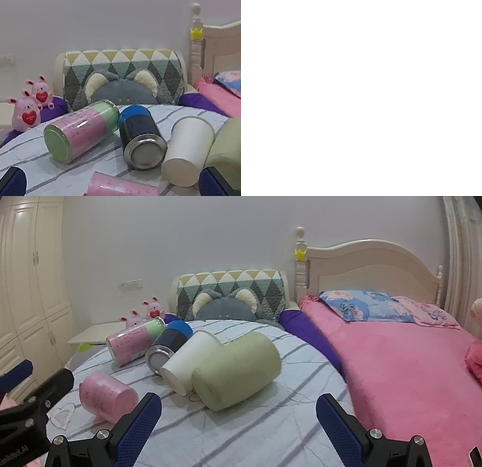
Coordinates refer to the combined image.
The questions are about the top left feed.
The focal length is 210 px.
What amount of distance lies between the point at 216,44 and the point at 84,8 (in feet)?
2.866

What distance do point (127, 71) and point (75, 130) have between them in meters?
0.839

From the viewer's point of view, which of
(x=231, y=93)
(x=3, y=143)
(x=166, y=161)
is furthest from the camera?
(x=231, y=93)

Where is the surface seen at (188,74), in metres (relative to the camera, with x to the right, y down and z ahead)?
(0.443, -0.157, 1.310)

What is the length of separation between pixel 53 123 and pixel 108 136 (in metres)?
0.110

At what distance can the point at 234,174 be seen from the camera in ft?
0.696

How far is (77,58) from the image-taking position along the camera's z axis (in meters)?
1.152

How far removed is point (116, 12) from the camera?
1.191 metres

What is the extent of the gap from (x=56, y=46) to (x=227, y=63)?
1.139m

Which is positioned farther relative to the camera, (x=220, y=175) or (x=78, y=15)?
(x=78, y=15)

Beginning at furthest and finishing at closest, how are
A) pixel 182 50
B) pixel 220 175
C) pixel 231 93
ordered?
1. pixel 182 50
2. pixel 231 93
3. pixel 220 175

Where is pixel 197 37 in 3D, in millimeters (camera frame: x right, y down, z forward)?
(478, -378, 1192)

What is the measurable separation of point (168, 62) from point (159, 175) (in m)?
0.948

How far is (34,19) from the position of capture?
1.172 metres

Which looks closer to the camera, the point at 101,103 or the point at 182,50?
the point at 101,103

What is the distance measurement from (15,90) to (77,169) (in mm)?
1233

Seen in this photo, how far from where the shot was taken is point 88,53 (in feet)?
3.889

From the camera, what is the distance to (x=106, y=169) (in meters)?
0.296

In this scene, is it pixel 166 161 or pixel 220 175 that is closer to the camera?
pixel 220 175

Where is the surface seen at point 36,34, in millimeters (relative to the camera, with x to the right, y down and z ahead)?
(-530, -407, 1206)

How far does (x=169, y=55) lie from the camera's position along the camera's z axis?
1.185 meters

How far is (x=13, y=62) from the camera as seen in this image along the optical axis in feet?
4.118

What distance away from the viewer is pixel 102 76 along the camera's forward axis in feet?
3.413
